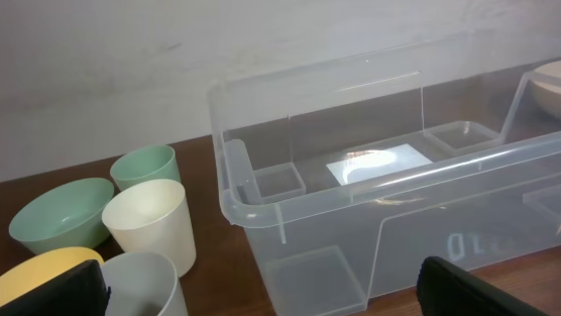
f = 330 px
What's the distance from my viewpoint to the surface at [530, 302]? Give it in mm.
261
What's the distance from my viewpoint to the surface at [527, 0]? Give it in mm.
647
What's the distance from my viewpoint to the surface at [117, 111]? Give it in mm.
572
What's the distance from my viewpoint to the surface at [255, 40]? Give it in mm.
573
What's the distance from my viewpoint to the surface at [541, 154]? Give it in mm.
196
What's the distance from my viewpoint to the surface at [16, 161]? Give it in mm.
564
